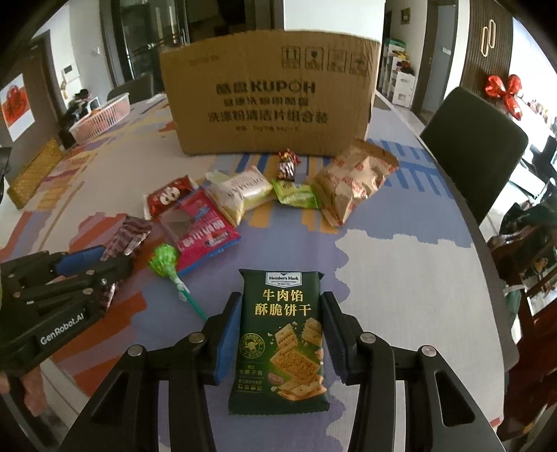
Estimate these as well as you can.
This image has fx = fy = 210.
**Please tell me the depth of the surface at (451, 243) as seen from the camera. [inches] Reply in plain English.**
The surface at (451, 243) lies at roughly 6.5in from the camera.

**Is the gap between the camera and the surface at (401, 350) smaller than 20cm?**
Yes

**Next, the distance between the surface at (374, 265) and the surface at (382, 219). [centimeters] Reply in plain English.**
The distance from the surface at (374, 265) to the surface at (382, 219) is 5.1cm.

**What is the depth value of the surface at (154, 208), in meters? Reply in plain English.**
From the viewpoint of this photo, the surface at (154, 208) is 0.185m away.

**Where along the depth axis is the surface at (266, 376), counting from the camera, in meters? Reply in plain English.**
The surface at (266, 376) is at a depth of 0.090m.

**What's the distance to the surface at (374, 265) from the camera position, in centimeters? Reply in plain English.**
The range from the camera to the surface at (374, 265) is 15.7cm.

